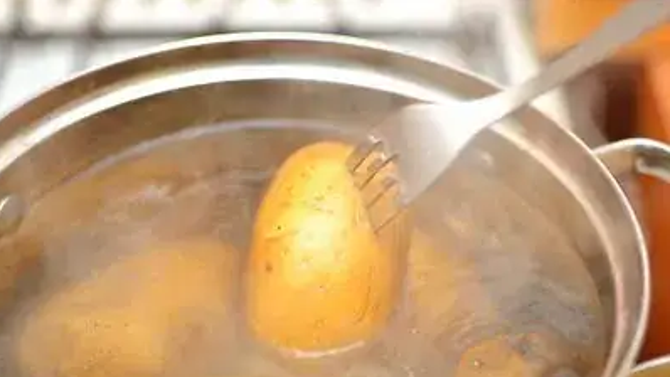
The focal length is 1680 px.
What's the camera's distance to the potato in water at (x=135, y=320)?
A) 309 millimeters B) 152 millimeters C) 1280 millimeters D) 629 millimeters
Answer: D
